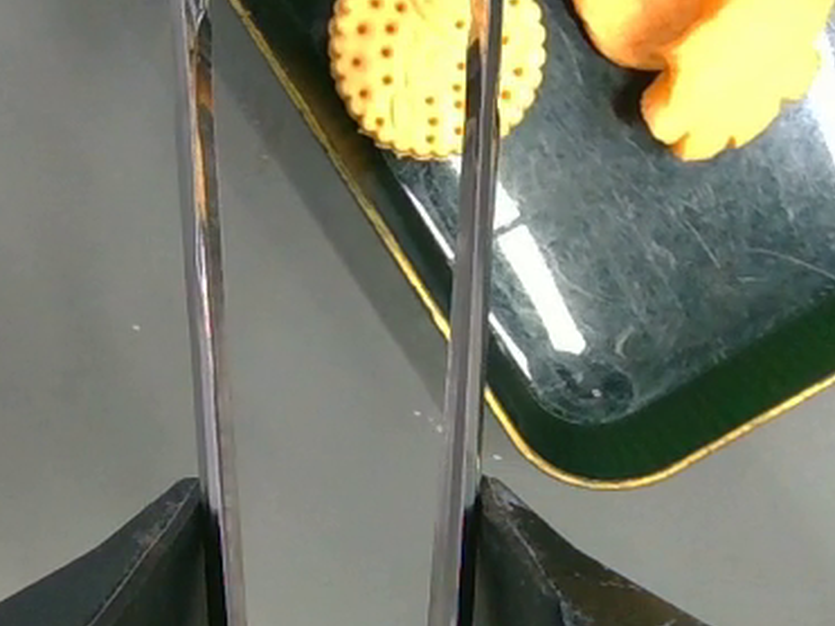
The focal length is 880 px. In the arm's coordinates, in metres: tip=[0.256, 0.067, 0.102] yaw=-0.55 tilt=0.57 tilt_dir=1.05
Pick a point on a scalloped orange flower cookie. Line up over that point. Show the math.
Scalloped orange flower cookie: at (743, 61)
Where the gripper would land: (349, 362)
Gap right in the image ≈ 0.086 m
Gap up in the image ≈ 0.074 m
Image right, in the arm's axes = (cos(yaw), sin(yaw)) = (cos(-0.55), sin(-0.55)) = (0.853, -0.523)
Image up, in the arm's axes = (-sin(yaw), cos(yaw)) = (0.523, 0.853)
Move = gap right × image right + gap up × image up = 0.086 × (0.853, -0.523) + 0.074 × (0.523, 0.853) = (0.112, 0.018) m
Target = tip + move = (0.256, 0.067) + (0.112, 0.018) = (0.368, 0.085) m
Distance to move = √(0.112² + 0.018²) = 0.113 m
Lined up already (within 0.02 m)? 0.113 ≥ 0.02, so no
